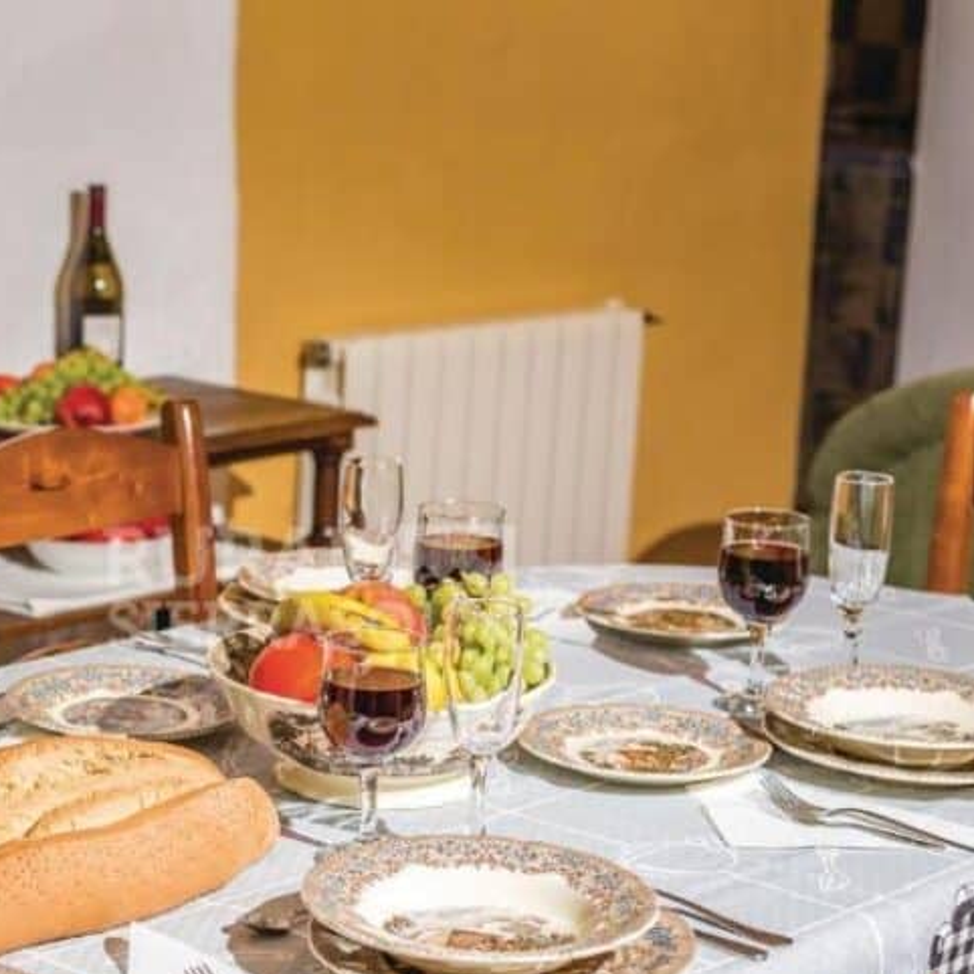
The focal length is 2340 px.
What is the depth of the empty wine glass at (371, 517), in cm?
205.9
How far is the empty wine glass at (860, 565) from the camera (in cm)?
194.6
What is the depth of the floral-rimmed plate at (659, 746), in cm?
182.8
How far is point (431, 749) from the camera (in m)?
1.740
